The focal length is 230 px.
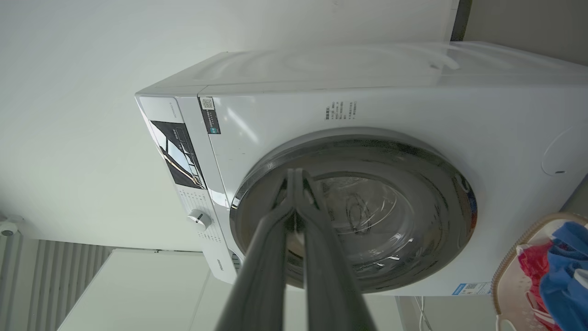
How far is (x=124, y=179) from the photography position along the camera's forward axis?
134.9 cm

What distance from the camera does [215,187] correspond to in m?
0.477

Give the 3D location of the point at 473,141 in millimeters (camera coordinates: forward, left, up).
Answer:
(370, -302, 35)

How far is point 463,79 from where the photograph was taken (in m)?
0.345

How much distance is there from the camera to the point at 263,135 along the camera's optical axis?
39.3 centimetres

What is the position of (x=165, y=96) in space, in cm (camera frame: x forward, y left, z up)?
(38.1, 21.3, 11.2)

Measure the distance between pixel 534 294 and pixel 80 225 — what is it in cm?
244.9

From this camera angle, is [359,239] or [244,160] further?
[359,239]

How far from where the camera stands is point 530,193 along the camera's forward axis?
1.378 ft

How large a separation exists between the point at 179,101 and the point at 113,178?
133.1 cm

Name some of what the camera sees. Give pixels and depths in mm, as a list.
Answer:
- door (359, 216): 541 mm

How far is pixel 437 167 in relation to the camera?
0.353 meters

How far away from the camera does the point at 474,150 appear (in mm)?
378

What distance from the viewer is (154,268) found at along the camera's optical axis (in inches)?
63.89

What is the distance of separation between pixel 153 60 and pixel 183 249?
4.457 ft

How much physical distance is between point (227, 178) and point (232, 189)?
2.8 cm

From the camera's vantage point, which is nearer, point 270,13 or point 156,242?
point 270,13

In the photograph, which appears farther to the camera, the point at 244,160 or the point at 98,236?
the point at 98,236
